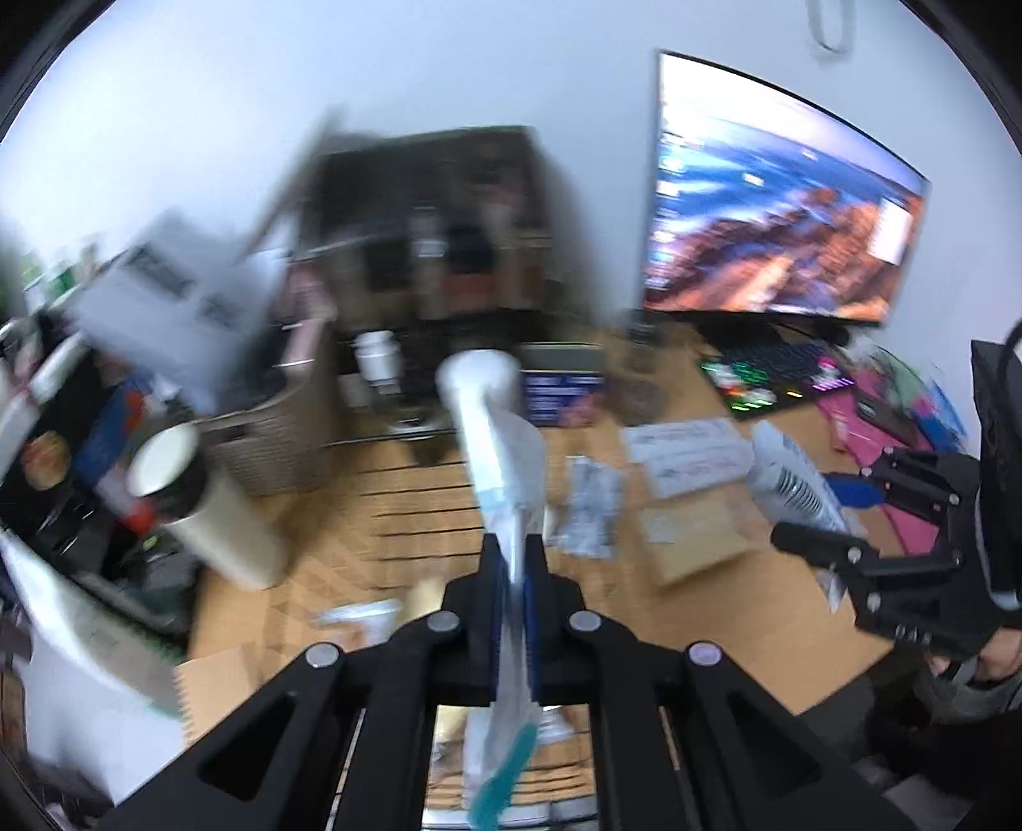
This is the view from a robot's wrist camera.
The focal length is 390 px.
<question>Could you work out how the wrapped bread slice near <694, 543> must move to reach the small silver packet near <589, 512>, in terms of the camera's left/right, up/down and forward/back? In centimetres, please. No need to be exact.</question>
<answer>left by 10 cm; up by 3 cm; forward by 2 cm</answer>
<question>Is the small silver packet near <589, 512> thinner than 2.7 cm across? Yes or no?</question>
<answer>no</answer>
